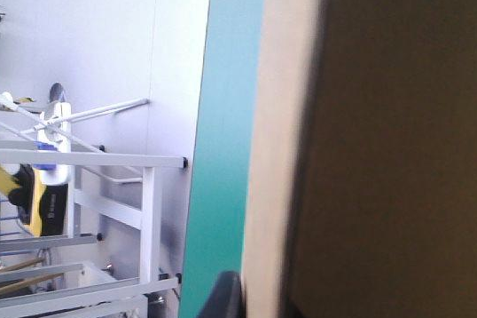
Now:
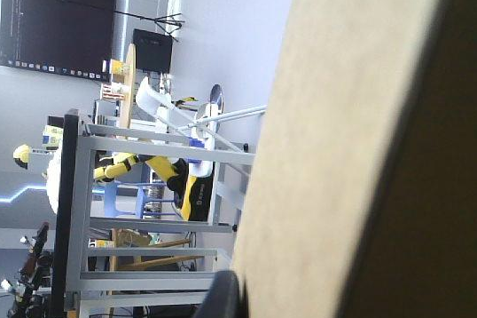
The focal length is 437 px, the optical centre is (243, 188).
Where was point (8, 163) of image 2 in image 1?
out of view
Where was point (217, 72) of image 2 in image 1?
[56, 70]
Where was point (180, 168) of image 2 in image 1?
[22, 179]
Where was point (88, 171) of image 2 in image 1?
out of view
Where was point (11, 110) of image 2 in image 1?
out of view
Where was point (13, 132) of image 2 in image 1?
out of view
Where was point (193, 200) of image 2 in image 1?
[43, 213]
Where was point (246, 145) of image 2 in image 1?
[101, 146]
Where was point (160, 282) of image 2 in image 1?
[29, 306]
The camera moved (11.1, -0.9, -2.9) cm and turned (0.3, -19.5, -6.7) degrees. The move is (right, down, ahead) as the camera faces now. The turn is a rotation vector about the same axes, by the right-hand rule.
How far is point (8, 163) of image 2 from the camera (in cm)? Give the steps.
Same point in image 1: out of view, so can't triangulate
Estimated depth ≈ 575.7 cm
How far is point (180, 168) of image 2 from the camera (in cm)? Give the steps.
Same point in image 1: (22, 179)
Lens distortion: small
With the camera's turn undone = (22, 179) rotated by (-0.3, 19.5, 6.7) degrees = (189, 167)
Shift in x = 189 − 180 = 9 px, too small to triangulate
Estimated depth ≈ 523.5 cm
